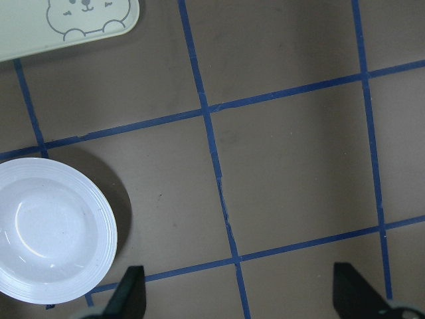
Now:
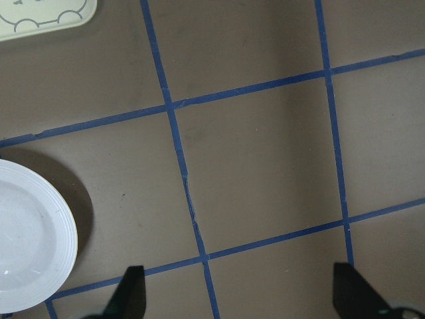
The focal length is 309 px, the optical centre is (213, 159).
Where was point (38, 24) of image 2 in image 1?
[84, 34]
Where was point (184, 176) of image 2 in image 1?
[219, 178]
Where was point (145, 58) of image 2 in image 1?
[183, 64]
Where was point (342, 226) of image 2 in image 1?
[378, 233]
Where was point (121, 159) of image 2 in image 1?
[159, 161]
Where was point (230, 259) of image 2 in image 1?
[262, 262]
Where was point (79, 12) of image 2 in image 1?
[122, 22]
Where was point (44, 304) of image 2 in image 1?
[84, 297]
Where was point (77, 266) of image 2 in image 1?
[116, 263]
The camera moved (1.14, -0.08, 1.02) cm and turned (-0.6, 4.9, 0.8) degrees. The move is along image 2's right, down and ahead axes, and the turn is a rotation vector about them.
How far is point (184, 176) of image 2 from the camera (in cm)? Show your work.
In image 1: (219, 178)
Lens distortion: small
Without the rotation = (219, 178) rotated by (0.6, -4.9, -0.8) degrees = (193, 175)
Disparity in x = 193 - 184 = 9 px, too small to triangulate
Estimated depth ≈ 45.9 cm
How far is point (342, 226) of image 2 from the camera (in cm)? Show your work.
In image 1: (378, 233)
Lens distortion: small
Without the rotation = (378, 233) rotated by (0.6, -4.9, -0.8) degrees = (346, 225)
Disparity in x = 346 - 342 = 4 px, too small to triangulate
Estimated depth ≈ 50.4 cm
